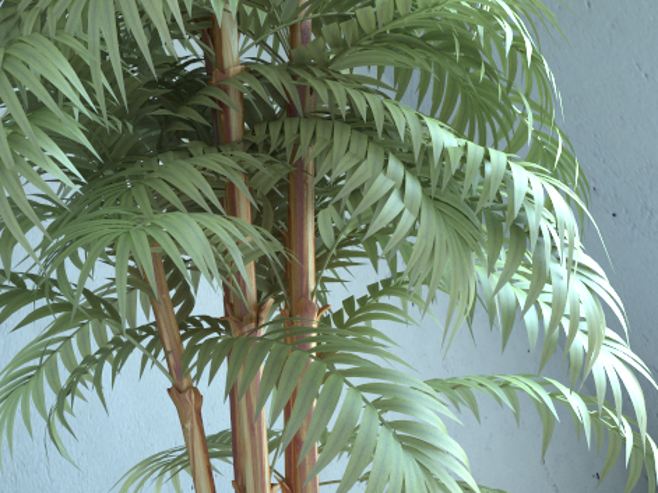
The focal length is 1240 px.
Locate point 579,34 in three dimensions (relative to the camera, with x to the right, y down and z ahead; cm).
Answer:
(46, -39, 228)

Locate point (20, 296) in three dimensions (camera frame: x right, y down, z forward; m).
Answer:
(-0.30, 0.05, 1.20)

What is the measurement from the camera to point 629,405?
3.01 metres

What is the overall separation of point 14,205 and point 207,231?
0.19 meters

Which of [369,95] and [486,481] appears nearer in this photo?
[369,95]

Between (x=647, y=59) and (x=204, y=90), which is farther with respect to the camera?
(x=647, y=59)

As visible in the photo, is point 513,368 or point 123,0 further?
point 513,368

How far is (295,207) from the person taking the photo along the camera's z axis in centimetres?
127

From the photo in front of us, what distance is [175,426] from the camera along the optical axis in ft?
7.94

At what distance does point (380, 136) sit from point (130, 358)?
4.47ft

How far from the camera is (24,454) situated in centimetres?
224

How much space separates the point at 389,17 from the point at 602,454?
6.99 feet

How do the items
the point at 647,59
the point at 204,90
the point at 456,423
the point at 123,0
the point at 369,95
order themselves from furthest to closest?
the point at 456,423
the point at 647,59
the point at 204,90
the point at 369,95
the point at 123,0

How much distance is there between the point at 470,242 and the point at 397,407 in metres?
0.16

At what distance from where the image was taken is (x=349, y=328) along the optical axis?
1344mm

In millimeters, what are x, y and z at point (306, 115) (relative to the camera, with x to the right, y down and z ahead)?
(-23, -135, 1272)

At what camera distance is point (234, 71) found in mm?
1220

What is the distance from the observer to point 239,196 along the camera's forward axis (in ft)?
4.05

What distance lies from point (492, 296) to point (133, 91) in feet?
1.40

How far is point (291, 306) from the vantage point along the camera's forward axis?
1.28 meters

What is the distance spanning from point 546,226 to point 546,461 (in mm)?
1956

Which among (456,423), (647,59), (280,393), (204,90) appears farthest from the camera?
(456,423)

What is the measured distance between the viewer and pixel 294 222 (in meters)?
1.27
